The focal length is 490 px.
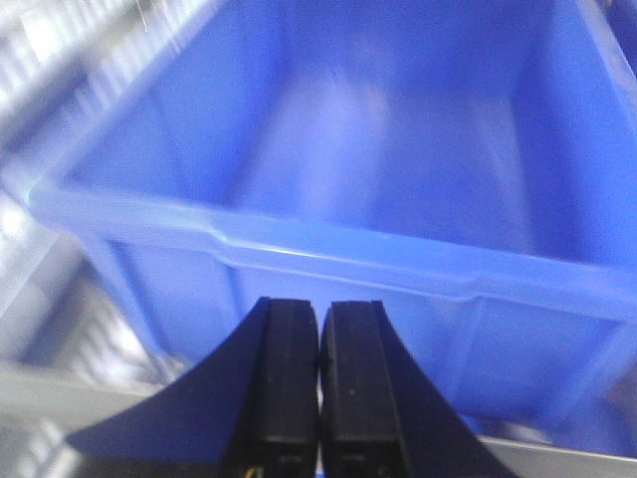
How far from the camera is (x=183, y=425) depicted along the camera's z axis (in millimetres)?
69

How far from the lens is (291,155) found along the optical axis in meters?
0.556

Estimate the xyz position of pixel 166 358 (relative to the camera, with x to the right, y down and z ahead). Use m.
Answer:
(-0.104, 0.107, 0.371)

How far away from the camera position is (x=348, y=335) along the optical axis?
0.101 m

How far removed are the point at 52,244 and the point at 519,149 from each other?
0.486m

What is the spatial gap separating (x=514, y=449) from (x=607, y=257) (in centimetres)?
13.4

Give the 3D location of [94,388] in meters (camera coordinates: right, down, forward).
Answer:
(-0.146, 0.121, 0.344)

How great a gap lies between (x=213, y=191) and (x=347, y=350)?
0.405m

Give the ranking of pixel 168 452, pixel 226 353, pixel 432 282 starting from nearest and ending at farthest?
pixel 168 452 < pixel 226 353 < pixel 432 282

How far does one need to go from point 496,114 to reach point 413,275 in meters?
0.464

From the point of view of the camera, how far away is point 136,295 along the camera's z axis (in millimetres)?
311

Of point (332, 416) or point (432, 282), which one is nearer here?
point (332, 416)

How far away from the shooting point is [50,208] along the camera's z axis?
0.822 feet

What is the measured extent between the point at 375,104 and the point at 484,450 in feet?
1.941

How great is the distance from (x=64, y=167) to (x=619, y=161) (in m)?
0.335

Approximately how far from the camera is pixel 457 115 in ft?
2.017

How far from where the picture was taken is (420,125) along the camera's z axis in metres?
0.599

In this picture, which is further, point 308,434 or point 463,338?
point 463,338

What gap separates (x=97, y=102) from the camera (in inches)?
12.27

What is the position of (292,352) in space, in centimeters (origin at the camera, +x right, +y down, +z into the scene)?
(-0.3, 2.7, 9.8)

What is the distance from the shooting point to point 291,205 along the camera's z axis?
49.6 centimetres

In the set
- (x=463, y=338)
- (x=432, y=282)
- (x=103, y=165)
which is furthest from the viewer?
(x=103, y=165)

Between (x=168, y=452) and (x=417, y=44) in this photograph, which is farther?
(x=417, y=44)
